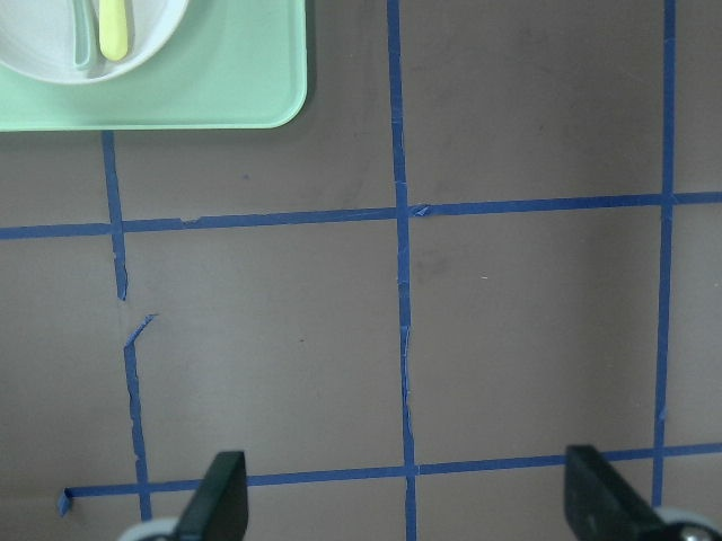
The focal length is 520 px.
[request] How far off is pixel (627, 209) from whoever took this picture?
[reply] 46.5cm.
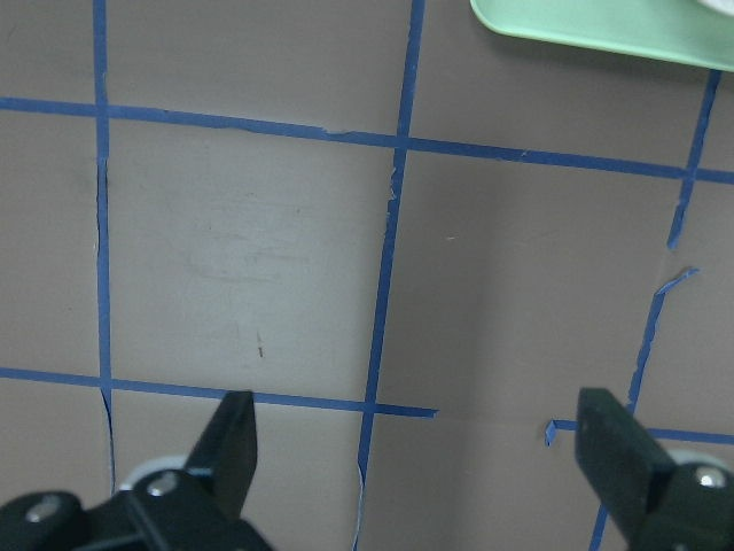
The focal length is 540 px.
[request] How far off is pixel (295, 43) from whoever took this picture?
[reply] 41.1cm.
